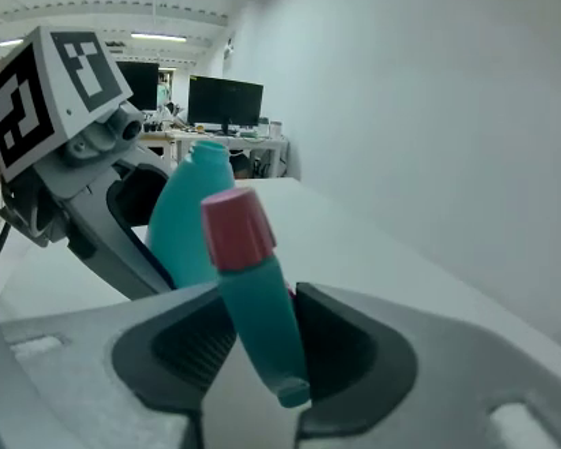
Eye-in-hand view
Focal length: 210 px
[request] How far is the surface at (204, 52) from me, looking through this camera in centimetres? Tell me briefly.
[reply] The depth is 346.7 cm.
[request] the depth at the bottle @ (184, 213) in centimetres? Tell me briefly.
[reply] Its depth is about 12.8 cm.
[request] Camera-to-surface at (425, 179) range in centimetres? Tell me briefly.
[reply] 86.8 cm, roughly.
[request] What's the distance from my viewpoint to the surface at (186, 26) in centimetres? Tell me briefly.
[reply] Somewhere near 266.1 cm.
